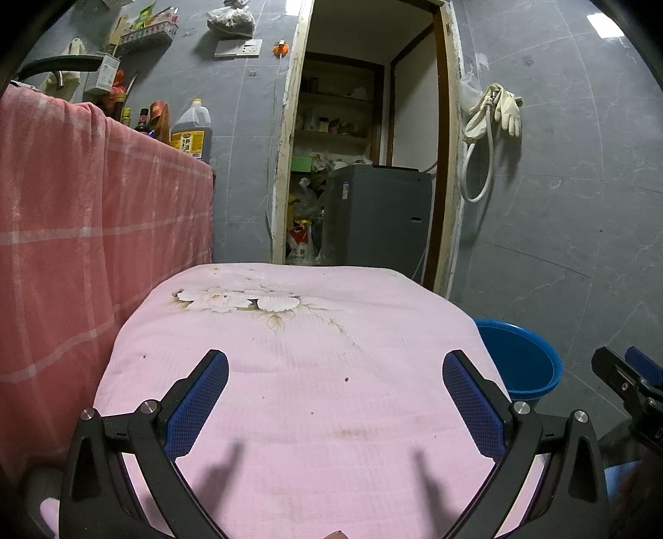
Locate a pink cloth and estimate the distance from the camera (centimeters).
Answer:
[298,373], 19.0 centimeters

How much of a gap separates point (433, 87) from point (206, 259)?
1637 millimetres

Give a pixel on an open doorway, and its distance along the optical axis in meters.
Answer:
(365, 166), 1.194 meters

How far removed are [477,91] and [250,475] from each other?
1.265 metres

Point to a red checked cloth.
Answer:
[83, 249]

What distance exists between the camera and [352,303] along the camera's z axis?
331 millimetres

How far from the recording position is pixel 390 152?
6.202 ft

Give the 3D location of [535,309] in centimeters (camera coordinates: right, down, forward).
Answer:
(71.5, 10.6, 68.3)

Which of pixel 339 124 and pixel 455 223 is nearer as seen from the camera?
pixel 455 223

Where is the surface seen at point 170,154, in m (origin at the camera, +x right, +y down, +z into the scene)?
(-0.300, -0.231, 0.357)

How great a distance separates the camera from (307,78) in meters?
1.729

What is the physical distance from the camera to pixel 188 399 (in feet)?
0.236

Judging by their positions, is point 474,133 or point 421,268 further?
point 421,268

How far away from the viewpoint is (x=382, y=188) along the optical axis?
1253 mm

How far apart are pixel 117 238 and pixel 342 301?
1.054ft

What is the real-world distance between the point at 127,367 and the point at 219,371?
141 mm

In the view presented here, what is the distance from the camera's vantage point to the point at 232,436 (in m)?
0.127

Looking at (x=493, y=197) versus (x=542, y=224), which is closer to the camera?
(x=542, y=224)

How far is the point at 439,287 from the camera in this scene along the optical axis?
3.580 feet

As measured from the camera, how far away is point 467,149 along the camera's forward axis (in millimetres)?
826
